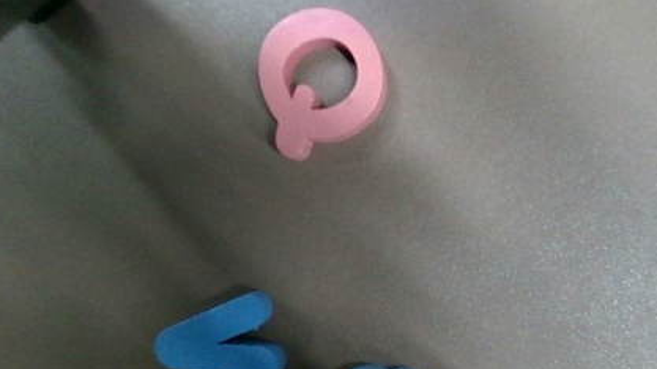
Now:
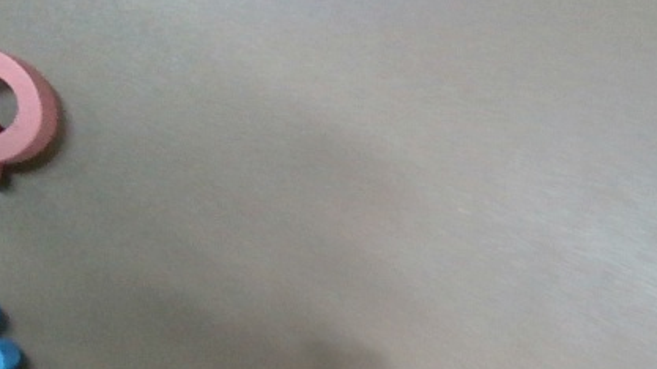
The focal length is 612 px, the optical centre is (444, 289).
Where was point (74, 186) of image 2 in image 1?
[388, 179]
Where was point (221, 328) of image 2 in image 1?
[521, 367]
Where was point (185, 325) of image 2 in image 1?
[480, 357]
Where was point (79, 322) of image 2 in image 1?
[360, 336]
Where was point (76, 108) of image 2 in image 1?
[409, 90]
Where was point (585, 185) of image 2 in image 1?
out of view
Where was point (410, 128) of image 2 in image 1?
out of view
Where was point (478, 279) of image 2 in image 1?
out of view
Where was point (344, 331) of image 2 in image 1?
out of view
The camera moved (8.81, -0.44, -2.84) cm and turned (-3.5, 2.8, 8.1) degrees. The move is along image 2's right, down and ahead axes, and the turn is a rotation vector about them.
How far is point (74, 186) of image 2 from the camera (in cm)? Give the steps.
In image 1: (388, 179)
Lens distortion: small
Corrected for the turn = (388, 179) rotated by (3.5, -2.8, -8.1) degrees = (339, 151)
Shift in x = 339 - 74 = 265 px
Pixels from centre = 339 - 444 = -105 px
Depth = (focal length · move right - pixels from centre · move ahead) / shift = (612 · 8.81 - (-105) · (-2.84)) / 265 = (5391.72 - 298.2) / 265 = 5093.52 / 265 = 19.2 cm
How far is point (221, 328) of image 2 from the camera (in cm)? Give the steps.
In image 1: (521, 367)
Lens distortion: small
Corrected for the turn = (521, 367) rotated by (3.5, -2.8, -8.1) degrees = (498, 320)
Shift in x = 498 - 221 = 277 px
Pixels from centre = 498 - 444 = 54 px
Depth = (focal length · move right - pixels from centre · move ahead) / shift = (612 · 8.81 - 54 · (-2.84)) / 277 = (5391.72 - (-153.36)) / 277 = 5545.08 / 277 = 20.0 cm
